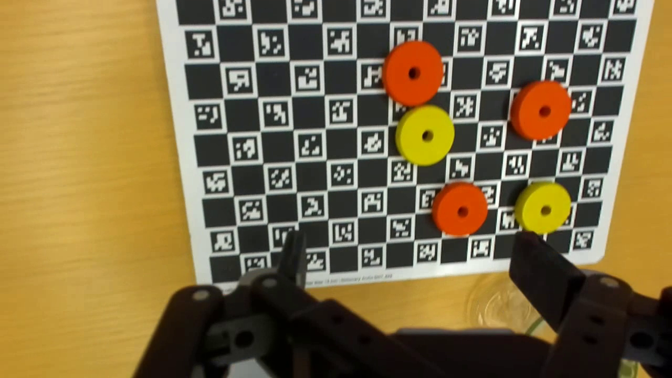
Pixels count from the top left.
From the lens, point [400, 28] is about 229 mm away.
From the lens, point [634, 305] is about 112 mm away.
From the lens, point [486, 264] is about 283 mm away.
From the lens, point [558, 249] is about 287 mm away.
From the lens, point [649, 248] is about 306 mm away.
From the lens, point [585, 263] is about 293 mm away.
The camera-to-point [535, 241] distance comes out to 143 mm.
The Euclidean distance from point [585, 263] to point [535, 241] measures 192 mm.
